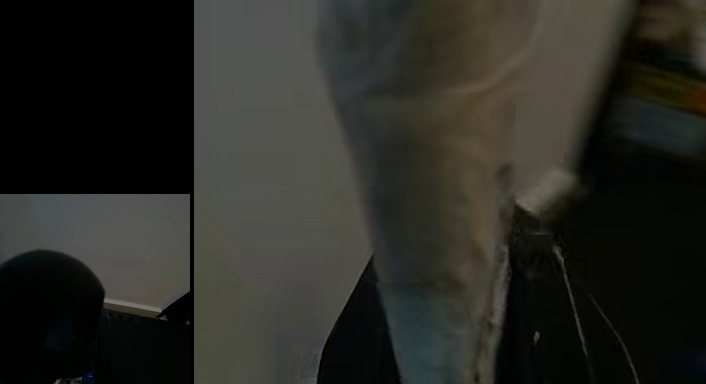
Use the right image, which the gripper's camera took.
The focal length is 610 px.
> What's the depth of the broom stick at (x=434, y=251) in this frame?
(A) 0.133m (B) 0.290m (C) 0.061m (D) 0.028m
C
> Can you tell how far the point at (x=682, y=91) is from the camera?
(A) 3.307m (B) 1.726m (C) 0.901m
C
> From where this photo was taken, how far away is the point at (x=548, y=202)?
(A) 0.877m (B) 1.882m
A
